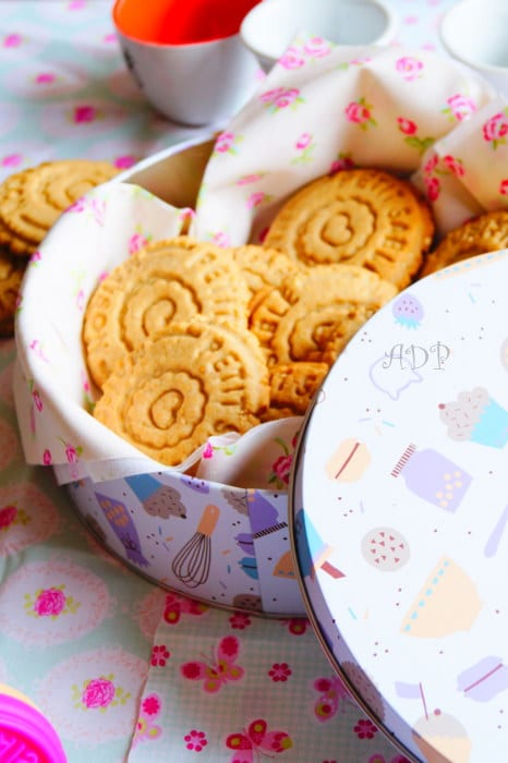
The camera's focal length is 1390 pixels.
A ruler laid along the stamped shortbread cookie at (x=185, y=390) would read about 0.068 m.
